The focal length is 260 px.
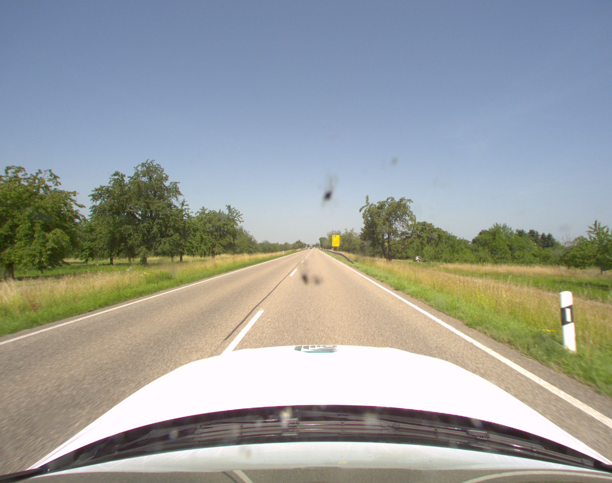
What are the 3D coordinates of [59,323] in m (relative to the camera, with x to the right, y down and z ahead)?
(-4.93, 1.63, 5.35)

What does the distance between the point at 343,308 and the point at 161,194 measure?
29.6 metres

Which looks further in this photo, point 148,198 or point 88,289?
point 148,198

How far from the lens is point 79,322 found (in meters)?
5.45

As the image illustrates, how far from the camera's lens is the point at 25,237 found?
1684cm

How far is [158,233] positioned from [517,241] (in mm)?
84355

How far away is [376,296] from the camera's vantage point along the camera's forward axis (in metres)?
7.88

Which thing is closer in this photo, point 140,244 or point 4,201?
point 4,201

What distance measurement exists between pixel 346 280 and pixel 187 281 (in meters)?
7.01

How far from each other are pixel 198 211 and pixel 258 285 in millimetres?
48763

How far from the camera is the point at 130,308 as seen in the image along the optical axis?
22.1ft

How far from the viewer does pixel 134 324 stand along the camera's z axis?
5273mm

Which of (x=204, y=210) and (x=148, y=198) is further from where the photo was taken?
(x=204, y=210)

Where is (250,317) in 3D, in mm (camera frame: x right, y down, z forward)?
(-1183, 1627, 5678)

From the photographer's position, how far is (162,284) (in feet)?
35.1

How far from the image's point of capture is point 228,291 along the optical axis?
9.05 m

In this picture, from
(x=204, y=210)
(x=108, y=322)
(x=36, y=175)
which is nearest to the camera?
(x=108, y=322)

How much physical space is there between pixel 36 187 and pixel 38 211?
3.09 metres

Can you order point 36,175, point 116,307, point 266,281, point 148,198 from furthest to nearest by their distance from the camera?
point 148,198 → point 36,175 → point 266,281 → point 116,307

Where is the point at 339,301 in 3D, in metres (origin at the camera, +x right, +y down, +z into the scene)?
(0.95, 1.65, 7.25)

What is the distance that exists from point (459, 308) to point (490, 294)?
8.73 feet

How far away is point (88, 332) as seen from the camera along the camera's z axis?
4.80 m

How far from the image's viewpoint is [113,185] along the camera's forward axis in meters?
25.5
